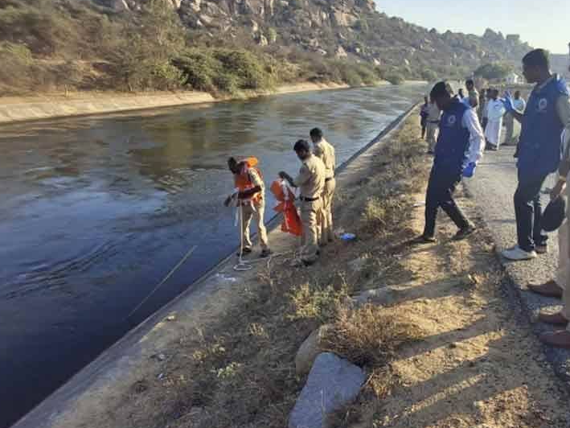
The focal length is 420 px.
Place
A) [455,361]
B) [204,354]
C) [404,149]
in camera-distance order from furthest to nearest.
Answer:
1. [404,149]
2. [204,354]
3. [455,361]

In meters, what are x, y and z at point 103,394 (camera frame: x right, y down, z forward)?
(-1.75, 1.73, 4.24)

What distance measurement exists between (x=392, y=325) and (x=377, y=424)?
2.85 feet

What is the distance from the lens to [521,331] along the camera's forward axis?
3.33 meters

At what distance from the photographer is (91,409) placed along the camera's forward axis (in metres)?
4.08

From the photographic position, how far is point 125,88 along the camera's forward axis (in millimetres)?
36583

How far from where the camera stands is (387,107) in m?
42.2

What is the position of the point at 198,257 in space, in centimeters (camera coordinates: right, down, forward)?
(-166, 82, 828)

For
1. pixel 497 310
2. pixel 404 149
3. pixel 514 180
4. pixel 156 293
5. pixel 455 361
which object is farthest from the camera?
pixel 404 149

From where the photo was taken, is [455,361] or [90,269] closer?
[455,361]

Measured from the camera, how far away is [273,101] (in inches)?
1748

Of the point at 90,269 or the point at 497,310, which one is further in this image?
the point at 90,269

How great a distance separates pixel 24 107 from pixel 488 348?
1170 inches

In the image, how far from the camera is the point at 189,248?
28.2 ft

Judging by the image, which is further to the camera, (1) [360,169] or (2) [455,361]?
(1) [360,169]

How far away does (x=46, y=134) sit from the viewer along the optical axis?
2107 cm

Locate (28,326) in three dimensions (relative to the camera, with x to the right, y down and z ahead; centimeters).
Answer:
(-344, 150, 591)

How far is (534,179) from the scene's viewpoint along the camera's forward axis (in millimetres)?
4144

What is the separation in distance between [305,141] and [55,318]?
14.2 feet

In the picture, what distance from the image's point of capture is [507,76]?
59.9m

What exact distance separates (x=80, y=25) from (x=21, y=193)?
1549 inches

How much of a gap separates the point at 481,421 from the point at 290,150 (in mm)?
16869

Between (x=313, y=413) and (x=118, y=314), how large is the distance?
4300 millimetres
